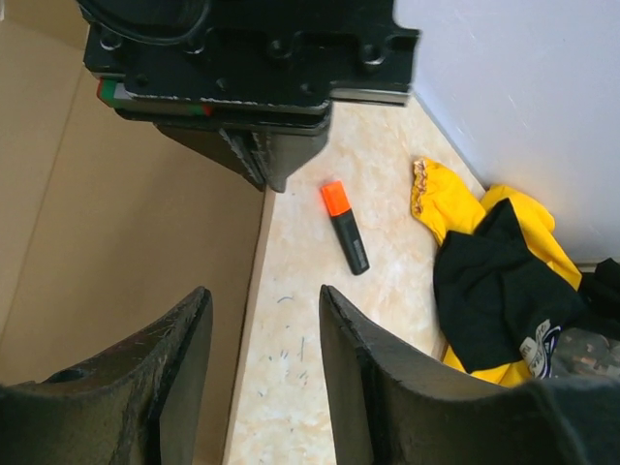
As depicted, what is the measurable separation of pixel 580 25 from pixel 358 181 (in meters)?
0.272

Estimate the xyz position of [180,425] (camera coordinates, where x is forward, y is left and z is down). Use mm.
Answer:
(94, 30, 45)

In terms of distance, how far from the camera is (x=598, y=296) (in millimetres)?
656

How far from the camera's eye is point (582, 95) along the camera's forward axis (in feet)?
1.680

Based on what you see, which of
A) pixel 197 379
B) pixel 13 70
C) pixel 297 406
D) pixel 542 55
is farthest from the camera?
pixel 542 55

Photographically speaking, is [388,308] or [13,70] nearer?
[13,70]

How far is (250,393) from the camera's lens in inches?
15.00

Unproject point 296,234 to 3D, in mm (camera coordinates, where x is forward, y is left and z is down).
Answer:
(434, 14, 3)

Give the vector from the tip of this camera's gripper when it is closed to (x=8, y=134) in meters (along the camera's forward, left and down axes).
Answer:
(0.133, 0.200, -0.092)

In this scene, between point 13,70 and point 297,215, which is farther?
point 297,215

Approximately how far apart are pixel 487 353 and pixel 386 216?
0.232 meters

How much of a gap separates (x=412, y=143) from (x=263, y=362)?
345 mm

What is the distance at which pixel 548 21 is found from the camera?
1.507 feet

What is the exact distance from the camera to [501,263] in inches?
23.59

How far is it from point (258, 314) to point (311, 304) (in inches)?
2.58

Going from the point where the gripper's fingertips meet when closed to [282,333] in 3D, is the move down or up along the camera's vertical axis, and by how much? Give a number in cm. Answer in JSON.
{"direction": "down", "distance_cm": 7.8}

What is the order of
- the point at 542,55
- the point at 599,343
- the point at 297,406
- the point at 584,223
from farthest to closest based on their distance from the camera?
the point at 584,223, the point at 599,343, the point at 542,55, the point at 297,406

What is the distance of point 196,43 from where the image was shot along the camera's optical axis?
0.316 ft

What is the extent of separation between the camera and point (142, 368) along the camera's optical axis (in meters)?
0.073

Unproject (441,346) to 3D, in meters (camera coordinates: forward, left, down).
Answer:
(0.566, -0.172, 0.150)

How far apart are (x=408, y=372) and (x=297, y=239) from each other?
359 mm

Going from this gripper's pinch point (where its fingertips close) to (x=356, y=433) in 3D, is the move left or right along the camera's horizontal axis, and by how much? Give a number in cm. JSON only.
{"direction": "right", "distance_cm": 2.6}

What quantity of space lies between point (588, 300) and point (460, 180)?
289 millimetres

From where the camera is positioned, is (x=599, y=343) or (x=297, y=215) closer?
(x=297, y=215)

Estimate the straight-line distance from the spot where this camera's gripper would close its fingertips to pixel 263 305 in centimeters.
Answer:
26.0

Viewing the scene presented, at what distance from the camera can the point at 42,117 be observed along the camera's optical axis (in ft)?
0.970

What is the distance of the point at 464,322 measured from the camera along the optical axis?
1.833 feet
